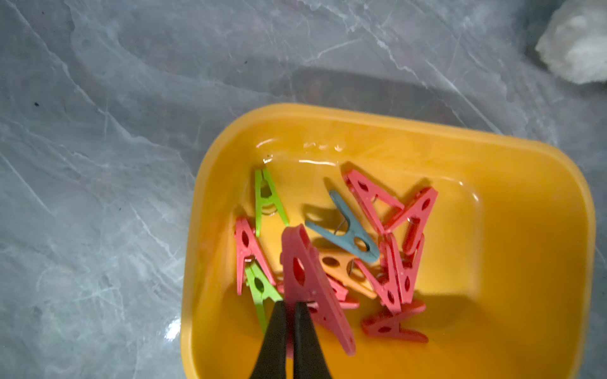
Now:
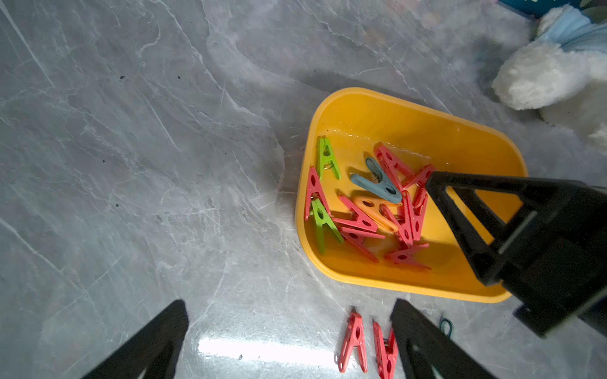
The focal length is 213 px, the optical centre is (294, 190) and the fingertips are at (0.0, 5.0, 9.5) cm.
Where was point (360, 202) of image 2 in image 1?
[320, 260]
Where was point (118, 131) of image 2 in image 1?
out of view
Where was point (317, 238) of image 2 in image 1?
[258, 318]
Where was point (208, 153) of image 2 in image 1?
[95, 212]
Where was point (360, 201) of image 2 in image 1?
[320, 258]
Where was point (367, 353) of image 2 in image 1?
out of view
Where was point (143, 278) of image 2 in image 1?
out of view
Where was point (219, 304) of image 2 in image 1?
out of view
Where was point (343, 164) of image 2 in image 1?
[294, 201]
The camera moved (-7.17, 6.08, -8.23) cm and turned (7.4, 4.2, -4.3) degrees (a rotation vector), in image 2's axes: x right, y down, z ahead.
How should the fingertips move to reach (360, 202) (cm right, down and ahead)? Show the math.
In image 1: (320, 260)
Lens distortion: small
Without the rotation = (320, 260) rotated by (-7.4, -4.2, 4.3) degrees = (299, 293)
Shift in y = 293 - 202 = 91 px
Pixels from centre = 293 - 190 = 103 px
Depth = (focal length * move down - pixels from centre * move ahead) / shift = (213 * 6.08 - 103 * (-8.23)) / 91 = (1295.04 - (-847.69)) / 91 = 2142.73 / 91 = 23.5 cm
Right of the camera = (x - centre x) * depth / focal length = (360 - 294) * 23.5 / 213 = 7.3 cm
Down from the camera = (y - centre y) * depth / focal length = (202 - 190) * 23.5 / 213 = 1.3 cm
Offset = (right, down, depth) - fingertips = (7.3, 1.3, 23.5) - (0.0, 5.0, 9.5) = (7.3, -3.7, 14.0) cm
Between the fingers? no
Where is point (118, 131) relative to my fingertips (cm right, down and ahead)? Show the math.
In image 1: out of view, so can't triangulate
Estimated depth ≈ 21.5 cm
Right of the camera ≈ -17.7 cm
Down from the camera ≈ -5.6 cm
Offset = (right, down, depth) - fingertips = (-17.7, -5.6, 21.5) - (0.0, 5.0, 9.5) = (-17.7, -10.6, 12.0) cm
Between the fingers? no
